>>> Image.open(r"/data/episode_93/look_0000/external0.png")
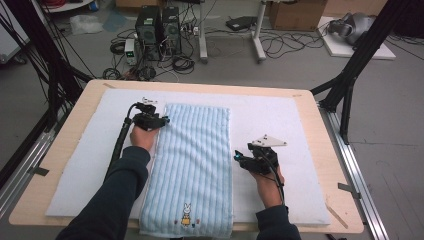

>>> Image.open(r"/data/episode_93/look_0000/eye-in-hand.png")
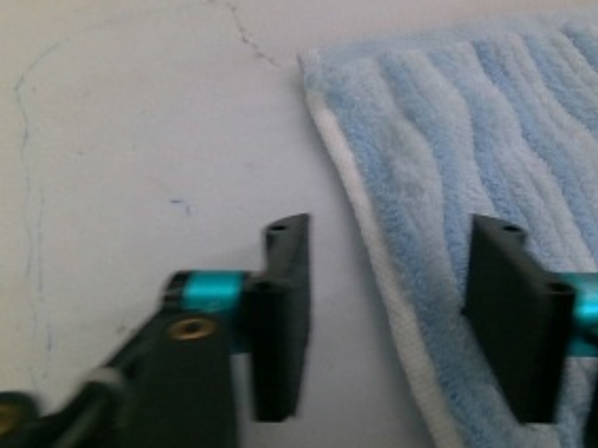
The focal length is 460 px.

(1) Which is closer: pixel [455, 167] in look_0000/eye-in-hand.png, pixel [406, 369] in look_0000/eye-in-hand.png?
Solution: Pixel [406, 369] in look_0000/eye-in-hand.png.
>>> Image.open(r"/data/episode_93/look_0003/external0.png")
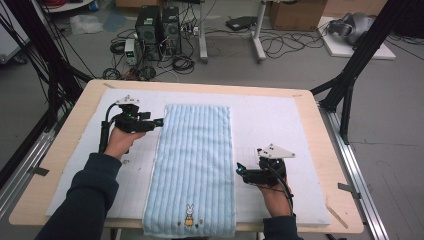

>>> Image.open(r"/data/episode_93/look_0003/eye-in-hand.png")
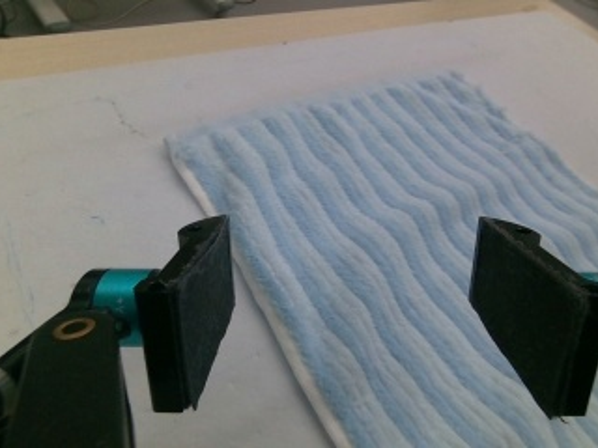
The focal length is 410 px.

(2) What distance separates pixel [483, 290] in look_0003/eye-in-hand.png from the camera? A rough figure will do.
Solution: 106 mm.
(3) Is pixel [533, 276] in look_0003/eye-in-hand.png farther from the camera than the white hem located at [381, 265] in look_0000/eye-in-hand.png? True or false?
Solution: False.
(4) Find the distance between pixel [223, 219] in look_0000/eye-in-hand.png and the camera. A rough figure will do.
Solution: 126 mm.
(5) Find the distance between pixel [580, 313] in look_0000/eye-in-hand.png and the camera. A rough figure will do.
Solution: 67 mm.
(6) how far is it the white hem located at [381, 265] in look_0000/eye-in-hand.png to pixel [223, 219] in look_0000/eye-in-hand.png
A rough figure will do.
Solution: 44 mm.
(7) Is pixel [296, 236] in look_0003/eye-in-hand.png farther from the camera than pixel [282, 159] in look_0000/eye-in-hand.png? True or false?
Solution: True.
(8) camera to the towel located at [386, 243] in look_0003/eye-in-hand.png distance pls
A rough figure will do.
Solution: 219 mm.
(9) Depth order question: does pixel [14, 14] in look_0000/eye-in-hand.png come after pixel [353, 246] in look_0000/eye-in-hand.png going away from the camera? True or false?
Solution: True.
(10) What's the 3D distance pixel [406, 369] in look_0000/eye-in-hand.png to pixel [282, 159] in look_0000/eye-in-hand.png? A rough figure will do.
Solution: 69 mm.
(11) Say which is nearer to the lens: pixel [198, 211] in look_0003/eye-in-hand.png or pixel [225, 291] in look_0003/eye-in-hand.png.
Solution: Pixel [225, 291] in look_0003/eye-in-hand.png.
